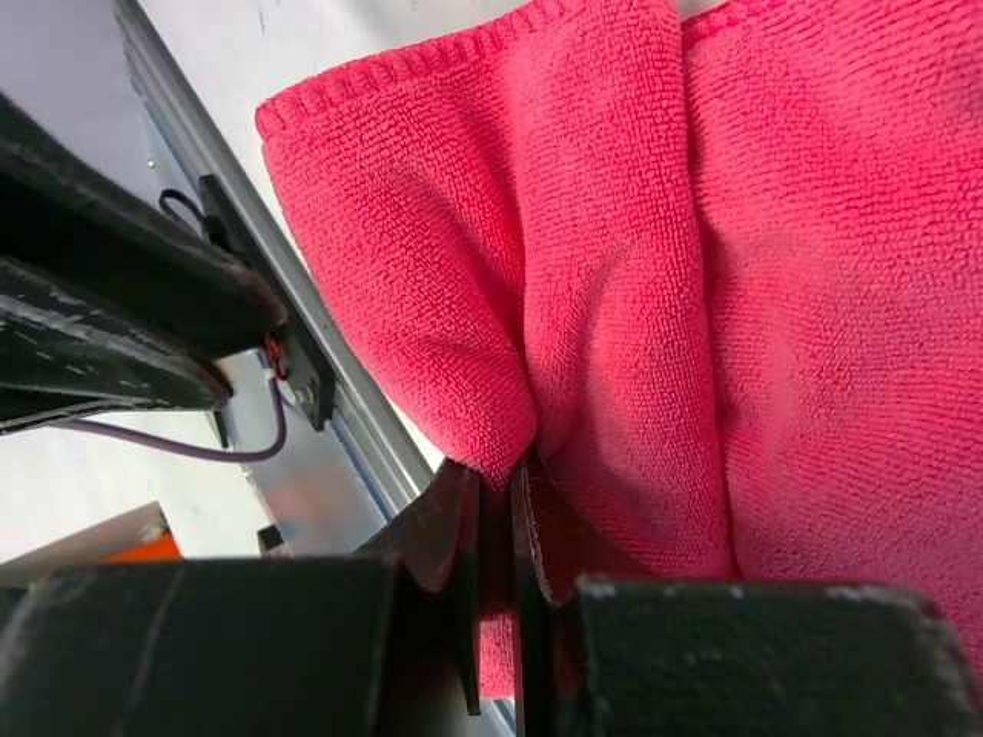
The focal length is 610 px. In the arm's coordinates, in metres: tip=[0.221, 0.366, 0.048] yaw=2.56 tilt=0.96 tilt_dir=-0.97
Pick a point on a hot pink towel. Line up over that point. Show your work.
Hot pink towel: at (647, 246)
Spot straight below the gripper: (564, 419)
Offset right in the image ≈ 0.028 m
Offset up in the image ≈ 0.058 m
Image right, in the arm's axes = (cos(yaw), sin(yaw)) = (cos(2.56), sin(2.56)) = (-0.836, 0.549)
Image up, in the arm's axes = (-sin(yaw), cos(yaw)) = (-0.549, -0.836)
Move = offset right × image right + offset up × image up = 0.028 × (-0.836, 0.549) + 0.058 × (-0.549, -0.836) = (-0.055, -0.033) m
Goal = tip + move = (0.221, 0.366) + (-0.055, -0.033) = (0.166, 0.333) m
Length of the move = √((-0.055)² + (-0.033)²) = 0.064 m
Lined up before the move (within 0.02 m)? 0.064 ≥ 0.02, so no
